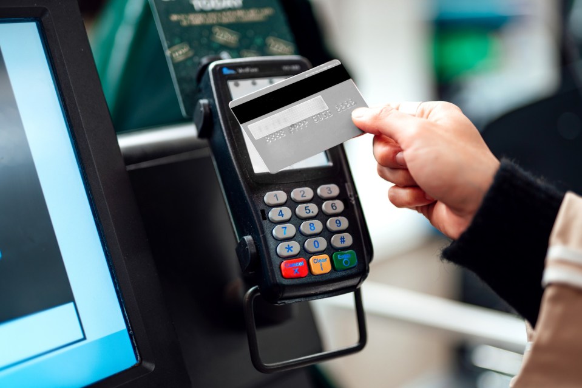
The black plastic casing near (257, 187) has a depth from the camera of 58.0 centimeters.
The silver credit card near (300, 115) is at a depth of 58.5 centimeters.
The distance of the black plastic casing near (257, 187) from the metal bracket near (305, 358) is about 13.6 centimeters.
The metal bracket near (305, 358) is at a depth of 60.1 centimeters.
